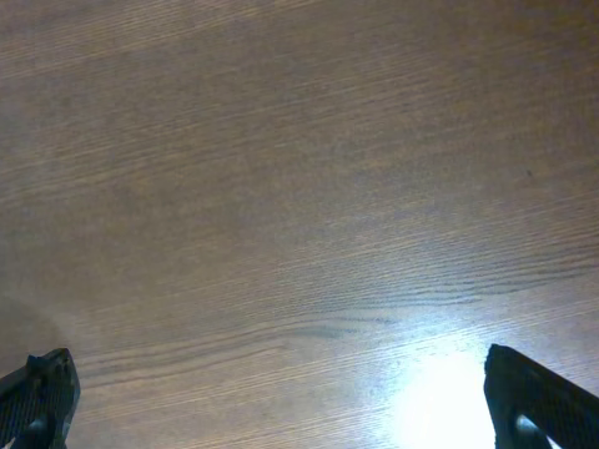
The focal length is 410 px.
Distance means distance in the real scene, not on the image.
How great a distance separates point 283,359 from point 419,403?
12.4 cm

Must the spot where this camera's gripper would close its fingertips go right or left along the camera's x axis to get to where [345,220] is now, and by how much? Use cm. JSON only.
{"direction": "right", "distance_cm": 4.4}

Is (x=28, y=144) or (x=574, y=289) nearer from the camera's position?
(x=28, y=144)

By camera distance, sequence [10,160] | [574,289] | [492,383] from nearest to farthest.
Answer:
[492,383] < [10,160] < [574,289]

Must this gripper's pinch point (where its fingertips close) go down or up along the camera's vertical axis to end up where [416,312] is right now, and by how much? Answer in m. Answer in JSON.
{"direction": "down", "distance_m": 0.040}

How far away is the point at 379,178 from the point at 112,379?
11.20 inches

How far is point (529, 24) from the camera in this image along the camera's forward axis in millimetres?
342

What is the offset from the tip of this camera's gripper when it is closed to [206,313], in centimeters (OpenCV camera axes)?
(-7.2, 4.1, 24.4)

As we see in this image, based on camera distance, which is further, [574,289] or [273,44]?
[574,289]

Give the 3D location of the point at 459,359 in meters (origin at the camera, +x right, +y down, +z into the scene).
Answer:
(0.137, 0.116, 0.357)

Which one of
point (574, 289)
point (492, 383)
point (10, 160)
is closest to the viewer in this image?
point (492, 383)

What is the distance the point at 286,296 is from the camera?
1.124ft

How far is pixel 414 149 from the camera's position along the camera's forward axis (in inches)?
13.47

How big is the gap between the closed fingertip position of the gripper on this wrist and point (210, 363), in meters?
0.270

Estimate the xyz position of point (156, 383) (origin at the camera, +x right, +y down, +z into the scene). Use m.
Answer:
(-0.123, 0.137, 0.340)

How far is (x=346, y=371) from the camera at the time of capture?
35.1 centimetres

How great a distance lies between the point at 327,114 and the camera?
33.5cm

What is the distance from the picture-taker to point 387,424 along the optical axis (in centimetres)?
35.6

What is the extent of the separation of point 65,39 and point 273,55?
171 millimetres

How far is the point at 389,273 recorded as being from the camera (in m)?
0.348

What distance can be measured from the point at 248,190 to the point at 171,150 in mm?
72

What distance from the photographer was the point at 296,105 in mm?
333

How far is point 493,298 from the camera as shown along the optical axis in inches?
13.99

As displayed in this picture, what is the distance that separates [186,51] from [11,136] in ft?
0.531

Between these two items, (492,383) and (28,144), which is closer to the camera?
(492,383)

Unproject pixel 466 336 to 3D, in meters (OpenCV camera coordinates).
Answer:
(0.142, 0.095, 0.356)

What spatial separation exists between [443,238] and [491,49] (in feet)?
0.526
